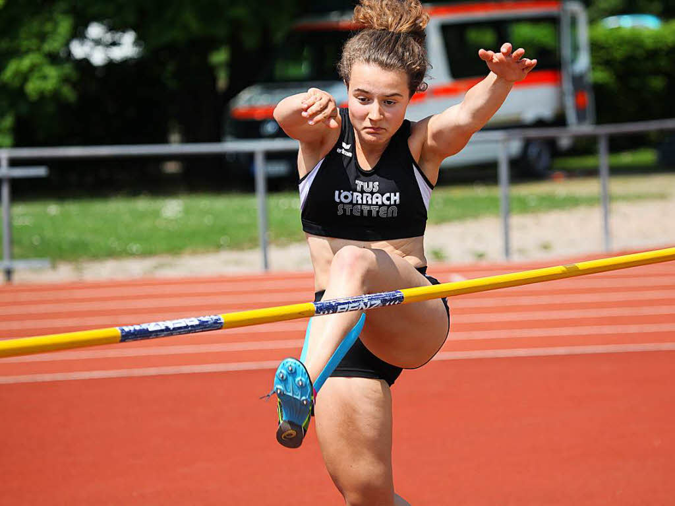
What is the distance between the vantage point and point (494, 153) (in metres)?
32.7

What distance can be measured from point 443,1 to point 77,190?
9069 mm

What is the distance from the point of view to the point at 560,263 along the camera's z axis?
19359 millimetres

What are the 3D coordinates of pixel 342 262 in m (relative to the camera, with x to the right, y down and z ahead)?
(0.02, 0.03, 6.09)

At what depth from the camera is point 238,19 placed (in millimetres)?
33344

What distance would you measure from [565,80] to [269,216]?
11.3 m

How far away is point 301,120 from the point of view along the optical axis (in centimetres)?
633

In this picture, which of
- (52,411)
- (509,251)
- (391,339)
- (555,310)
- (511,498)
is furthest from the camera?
(509,251)

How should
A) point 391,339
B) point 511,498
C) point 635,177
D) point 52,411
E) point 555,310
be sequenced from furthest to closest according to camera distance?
point 635,177
point 555,310
point 52,411
point 511,498
point 391,339

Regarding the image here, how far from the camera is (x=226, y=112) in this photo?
37.1 metres

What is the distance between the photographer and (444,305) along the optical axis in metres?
7.04

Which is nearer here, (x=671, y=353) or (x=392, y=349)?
(x=392, y=349)

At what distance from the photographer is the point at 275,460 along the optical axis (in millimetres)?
10187

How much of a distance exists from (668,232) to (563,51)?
12.7 m

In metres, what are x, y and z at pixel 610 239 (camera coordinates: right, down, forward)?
(3.05, -0.15, 21.91)

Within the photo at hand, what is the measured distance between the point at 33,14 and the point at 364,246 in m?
27.3

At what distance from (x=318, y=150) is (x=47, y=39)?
2705cm

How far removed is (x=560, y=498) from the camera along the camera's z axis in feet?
28.9

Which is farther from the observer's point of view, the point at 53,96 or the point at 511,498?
the point at 53,96

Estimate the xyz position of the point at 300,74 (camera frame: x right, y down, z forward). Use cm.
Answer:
(-62, -297, 3266)

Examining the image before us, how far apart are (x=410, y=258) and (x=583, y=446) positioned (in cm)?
370

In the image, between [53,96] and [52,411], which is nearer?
[52,411]

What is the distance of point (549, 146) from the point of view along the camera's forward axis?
35.3 meters
